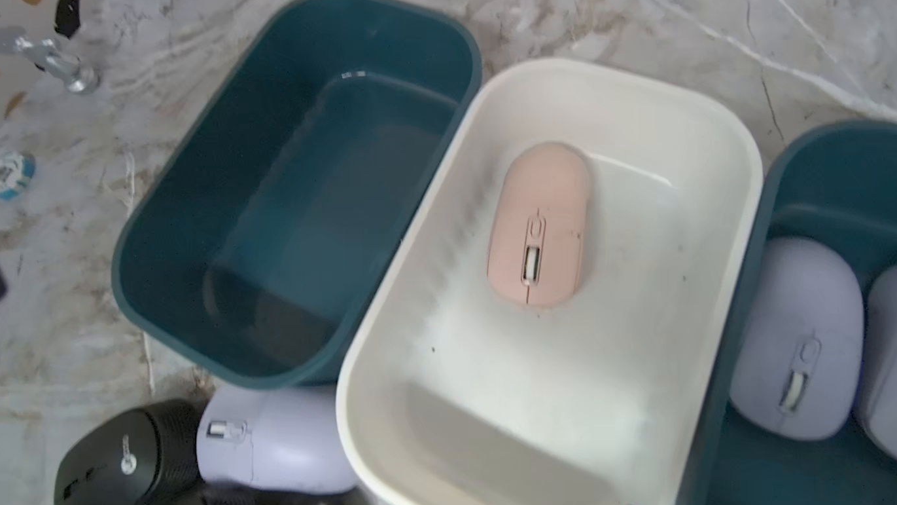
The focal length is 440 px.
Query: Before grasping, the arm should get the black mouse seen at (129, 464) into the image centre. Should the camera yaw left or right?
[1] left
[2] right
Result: 1
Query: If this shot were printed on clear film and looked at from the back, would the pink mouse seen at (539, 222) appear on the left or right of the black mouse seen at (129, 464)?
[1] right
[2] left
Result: 2
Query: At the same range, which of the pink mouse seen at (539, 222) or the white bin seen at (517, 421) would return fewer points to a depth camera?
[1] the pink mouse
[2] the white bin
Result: 1
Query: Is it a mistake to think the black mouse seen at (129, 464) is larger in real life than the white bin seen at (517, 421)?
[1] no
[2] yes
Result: 2
